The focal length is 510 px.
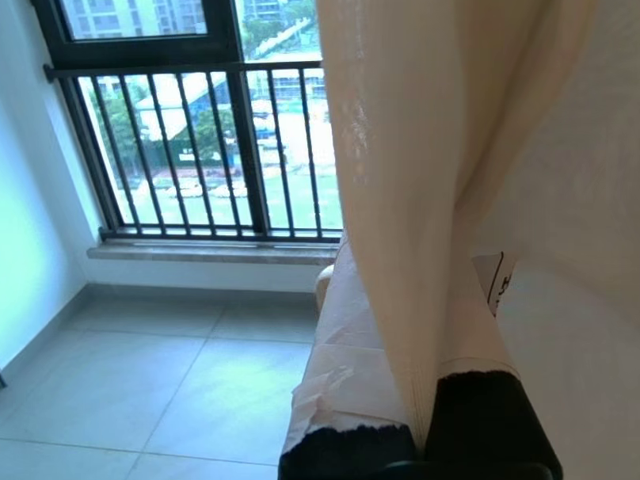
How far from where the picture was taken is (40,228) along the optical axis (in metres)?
2.344

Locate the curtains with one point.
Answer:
(401, 184)

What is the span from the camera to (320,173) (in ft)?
7.366

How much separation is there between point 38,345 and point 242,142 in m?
1.304

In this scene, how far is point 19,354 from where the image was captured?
2.287 meters

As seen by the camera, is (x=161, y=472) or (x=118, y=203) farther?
(x=118, y=203)

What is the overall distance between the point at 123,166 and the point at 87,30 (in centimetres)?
59.3

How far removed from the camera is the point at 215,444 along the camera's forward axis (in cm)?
182.9

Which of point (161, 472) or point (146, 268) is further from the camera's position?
point (146, 268)

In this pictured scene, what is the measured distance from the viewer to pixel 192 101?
85.85 inches

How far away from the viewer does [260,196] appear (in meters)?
2.351

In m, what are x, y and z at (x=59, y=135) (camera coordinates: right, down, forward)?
(-1.111, -0.448, 2.232)

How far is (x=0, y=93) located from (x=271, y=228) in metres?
1.226

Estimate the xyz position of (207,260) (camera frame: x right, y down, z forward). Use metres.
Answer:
(-0.524, 0.096, 2.438)

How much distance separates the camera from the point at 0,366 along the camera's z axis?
2185mm

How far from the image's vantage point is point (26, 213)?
2.266 meters

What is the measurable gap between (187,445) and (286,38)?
1560mm
